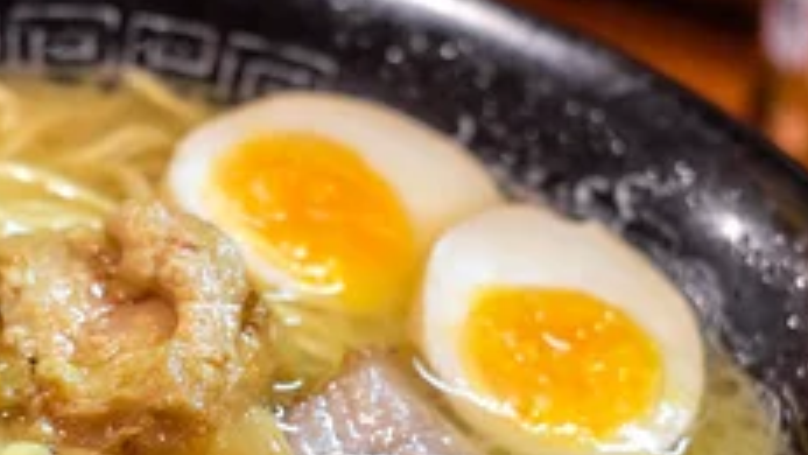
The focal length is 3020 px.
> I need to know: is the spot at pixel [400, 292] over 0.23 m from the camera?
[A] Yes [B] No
A
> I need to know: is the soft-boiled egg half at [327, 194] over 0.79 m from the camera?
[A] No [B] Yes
A
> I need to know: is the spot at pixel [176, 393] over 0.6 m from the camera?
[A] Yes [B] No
B
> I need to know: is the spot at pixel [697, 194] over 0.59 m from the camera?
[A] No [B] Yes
A
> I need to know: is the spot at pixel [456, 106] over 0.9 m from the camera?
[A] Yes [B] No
B
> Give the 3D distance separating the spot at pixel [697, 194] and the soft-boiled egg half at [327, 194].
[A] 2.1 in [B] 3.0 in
A
